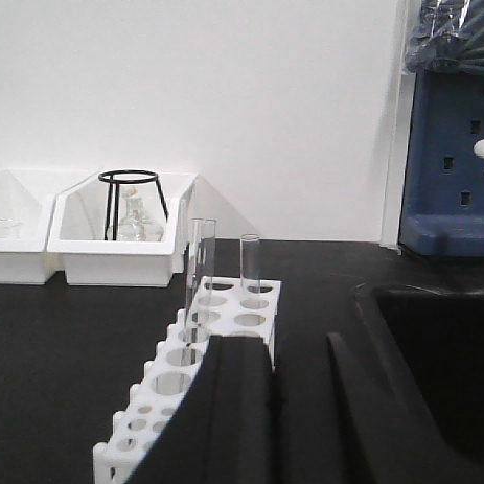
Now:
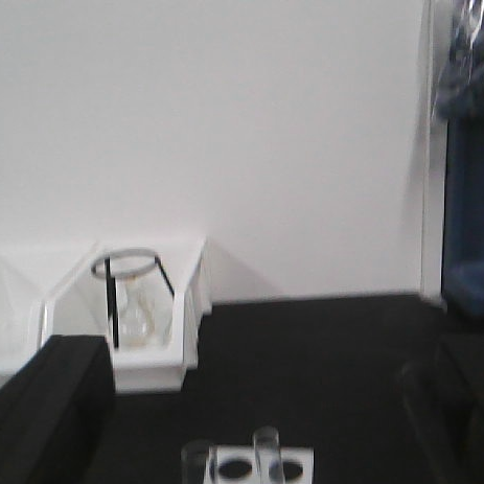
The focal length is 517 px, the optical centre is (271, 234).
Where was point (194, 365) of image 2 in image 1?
[180, 270]
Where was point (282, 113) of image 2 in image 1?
[274, 67]
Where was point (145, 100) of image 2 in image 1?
[156, 44]
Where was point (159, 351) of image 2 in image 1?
[152, 243]
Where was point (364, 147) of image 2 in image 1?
[341, 104]
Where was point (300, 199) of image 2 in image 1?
[283, 146]
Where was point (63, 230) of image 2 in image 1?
[68, 156]
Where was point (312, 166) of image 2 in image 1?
[295, 117]
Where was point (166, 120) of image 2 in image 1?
[172, 63]
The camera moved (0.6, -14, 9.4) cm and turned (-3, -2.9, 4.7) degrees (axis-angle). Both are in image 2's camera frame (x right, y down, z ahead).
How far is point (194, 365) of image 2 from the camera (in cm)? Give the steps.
In image 1: (180, 270)
Lens distortion: small
Without the rotation = (180, 270) rotated by (3, 2.9, -4.7) degrees = (209, 249)
Parallax in y = 249 − 365 = -116 px
Pixels from centre = 249 − 234 = 15 px
Depth = (focal length × move down − pixels from centre × move ahead) / parallax = (517 × (-14) − 15 × 9.4) / (-116) = (-7238 − 141) / (-116) = -7379 / (-116) = 63.6 cm
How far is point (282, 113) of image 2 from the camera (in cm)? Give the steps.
In image 1: (274, 67)
Lens distortion: small
Without the rotation = (274, 67) rotated by (3, 2.9, -4.7) degrees = (285, 36)
Parallax in y = 36 − 113 = -77 px
Pixels from centre = 36 − 234 = -198 px
Depth = (focal length × move down − pixels from centre × move ahead) / parallax = (517 × (-14) − (-198) × 9.4) / (-77) = (-7238 − (-1861.2)) / (-77) = -5376.8 / (-77) = 69.8 cm
